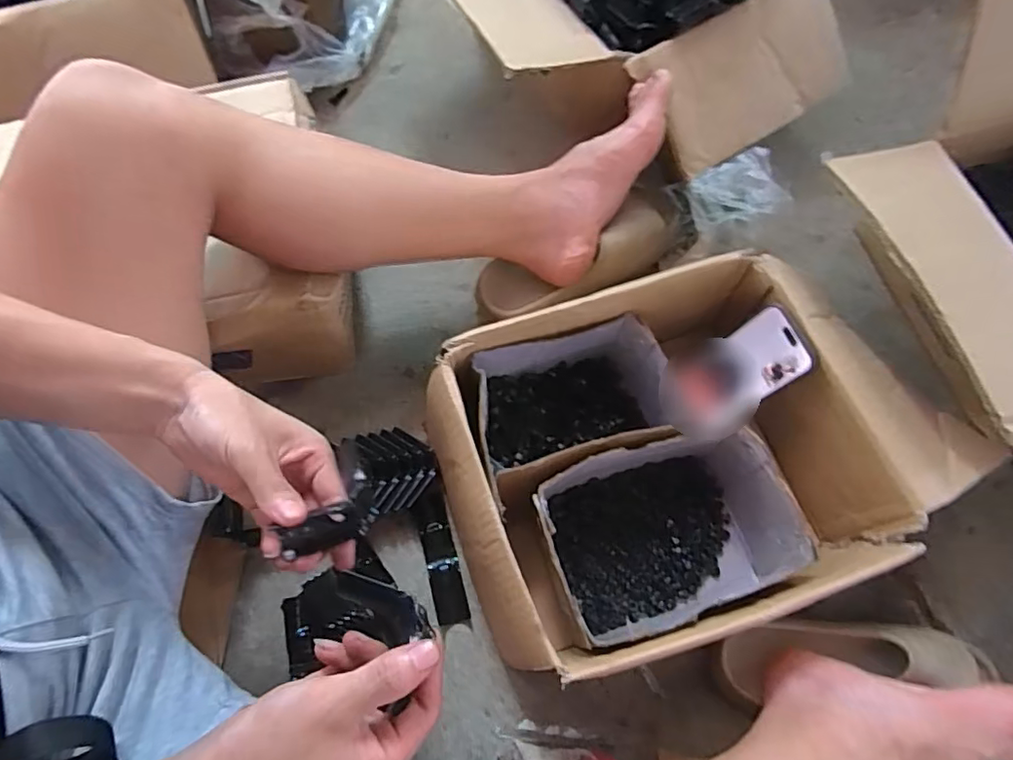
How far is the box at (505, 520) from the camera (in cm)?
53.6
